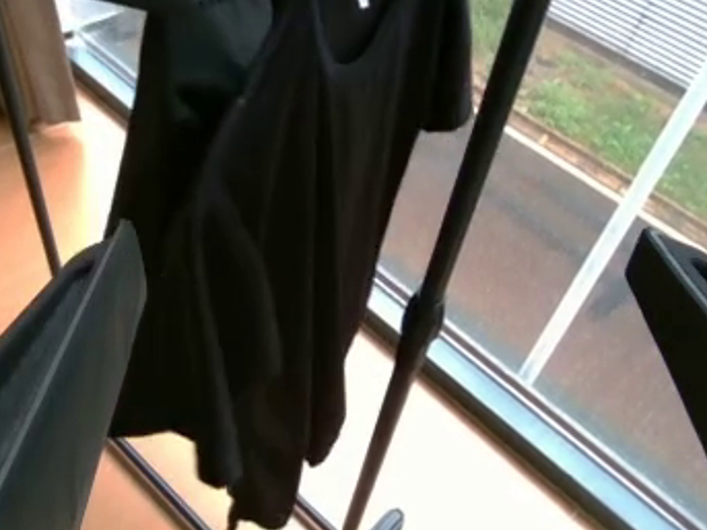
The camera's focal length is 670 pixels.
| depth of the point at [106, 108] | 1.87 meters. |
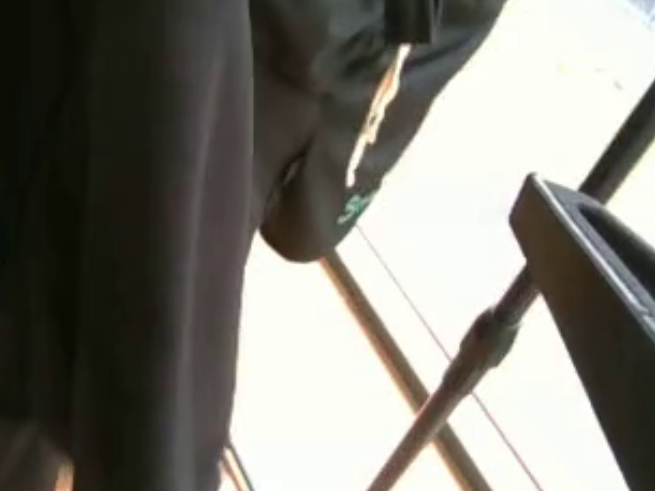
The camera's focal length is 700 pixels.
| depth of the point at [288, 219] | 0.73 meters. |
